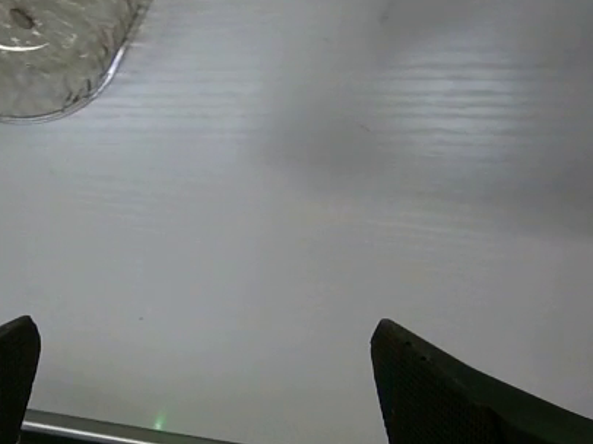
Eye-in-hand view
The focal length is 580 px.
From the fingertips, the distance to the speckled plate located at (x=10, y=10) comes to 5.6 in.
